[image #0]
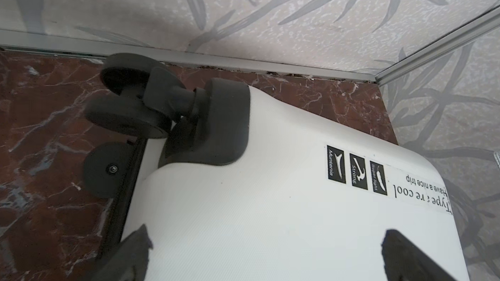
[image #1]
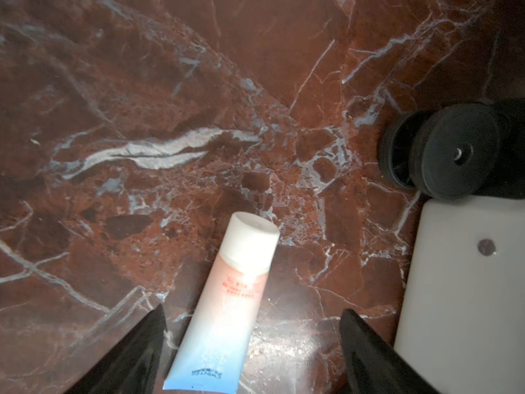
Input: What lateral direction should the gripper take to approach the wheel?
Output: Right
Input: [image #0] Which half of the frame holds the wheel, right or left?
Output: Left
